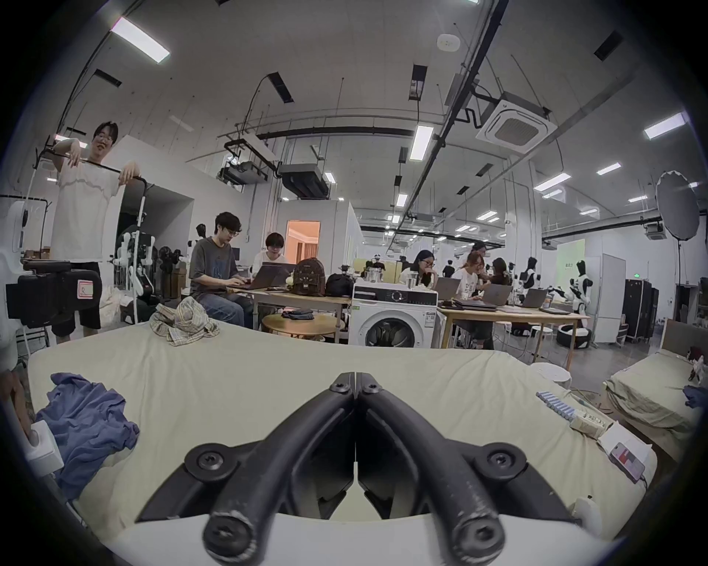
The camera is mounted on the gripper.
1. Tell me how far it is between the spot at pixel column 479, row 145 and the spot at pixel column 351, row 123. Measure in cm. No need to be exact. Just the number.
389
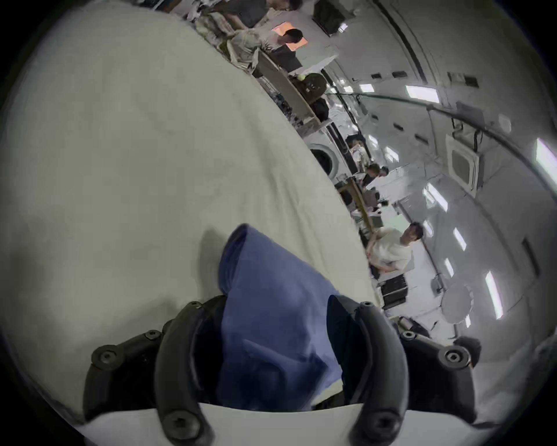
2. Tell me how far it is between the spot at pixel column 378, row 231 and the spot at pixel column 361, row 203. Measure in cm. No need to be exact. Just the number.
48
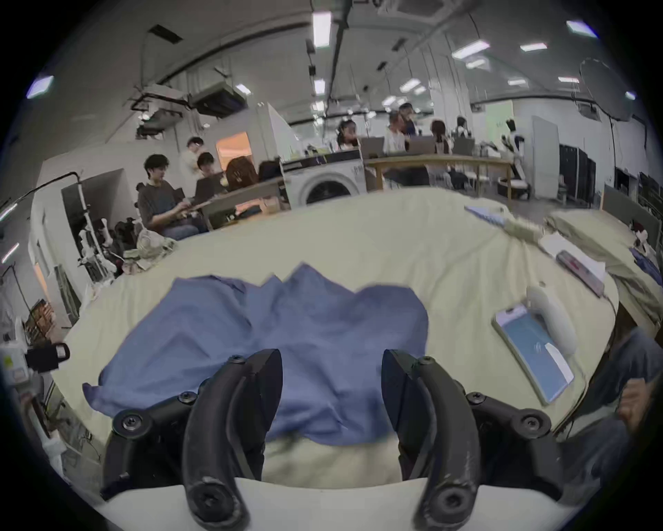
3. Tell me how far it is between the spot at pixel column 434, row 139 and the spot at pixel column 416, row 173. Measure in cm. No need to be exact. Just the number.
51
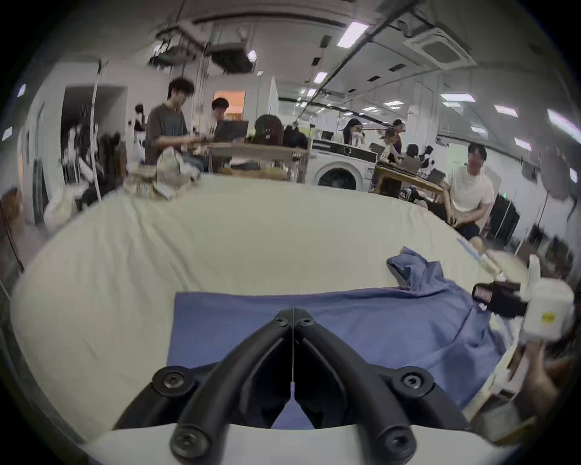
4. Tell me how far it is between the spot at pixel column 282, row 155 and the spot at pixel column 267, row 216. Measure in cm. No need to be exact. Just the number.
97
